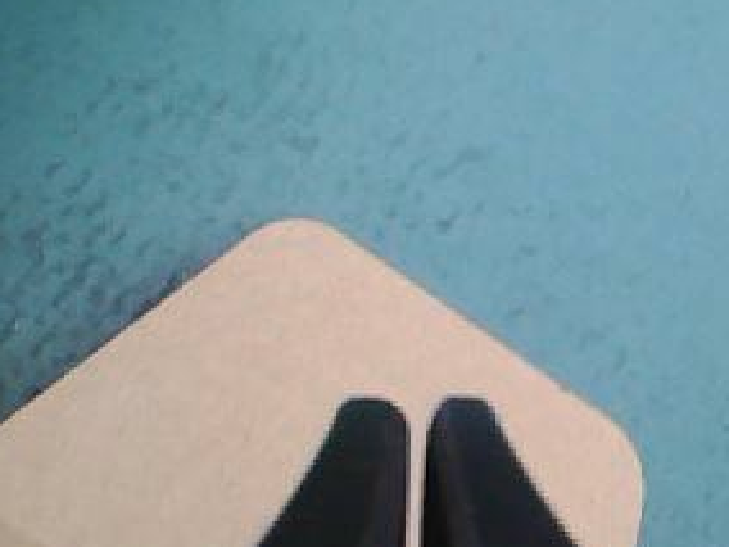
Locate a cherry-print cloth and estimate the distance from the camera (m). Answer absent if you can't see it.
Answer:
absent
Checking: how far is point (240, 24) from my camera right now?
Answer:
approximately 0.334 m
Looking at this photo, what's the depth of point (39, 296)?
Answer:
approximately 0.317 m
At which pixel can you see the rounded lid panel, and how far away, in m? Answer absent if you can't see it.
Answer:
(255, 345), 0.323 m
